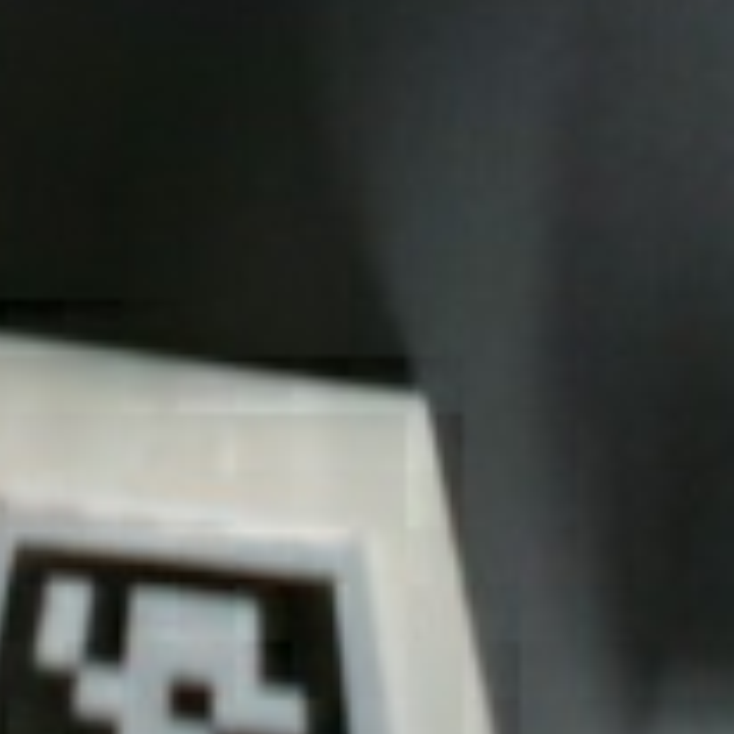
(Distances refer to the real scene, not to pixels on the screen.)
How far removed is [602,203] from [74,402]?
0.129ft

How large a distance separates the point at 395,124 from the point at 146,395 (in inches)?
0.84

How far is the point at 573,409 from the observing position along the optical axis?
8.9 centimetres

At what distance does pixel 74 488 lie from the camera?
0.07 meters

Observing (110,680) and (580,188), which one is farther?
(580,188)

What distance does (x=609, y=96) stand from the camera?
0.08 m

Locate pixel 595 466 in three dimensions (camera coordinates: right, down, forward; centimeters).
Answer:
(1.7, 0.4, 9.0)

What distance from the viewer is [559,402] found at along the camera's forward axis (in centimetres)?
8.8

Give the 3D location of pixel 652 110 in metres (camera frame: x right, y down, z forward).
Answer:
(0.020, -0.011, 0.084)

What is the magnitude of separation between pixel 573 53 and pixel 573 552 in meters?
0.02

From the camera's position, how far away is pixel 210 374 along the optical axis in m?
0.09

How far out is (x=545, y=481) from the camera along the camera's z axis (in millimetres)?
90

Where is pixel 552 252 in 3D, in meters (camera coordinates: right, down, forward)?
(0.014, -0.005, 0.086)

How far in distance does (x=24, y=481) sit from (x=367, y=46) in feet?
0.10

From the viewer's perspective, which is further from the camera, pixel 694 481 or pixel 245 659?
pixel 694 481

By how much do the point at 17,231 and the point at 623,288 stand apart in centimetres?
4.5

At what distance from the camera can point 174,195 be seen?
0.08 metres

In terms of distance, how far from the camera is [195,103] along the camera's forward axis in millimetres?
80

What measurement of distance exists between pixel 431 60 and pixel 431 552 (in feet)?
0.07

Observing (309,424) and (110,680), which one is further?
(309,424)

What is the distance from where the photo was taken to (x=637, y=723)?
0.10 metres
